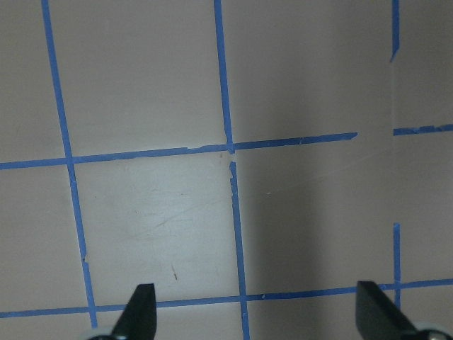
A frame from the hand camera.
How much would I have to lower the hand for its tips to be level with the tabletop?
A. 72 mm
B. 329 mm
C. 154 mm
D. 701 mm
B. 329 mm
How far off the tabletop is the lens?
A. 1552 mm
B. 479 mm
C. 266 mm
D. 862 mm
B. 479 mm
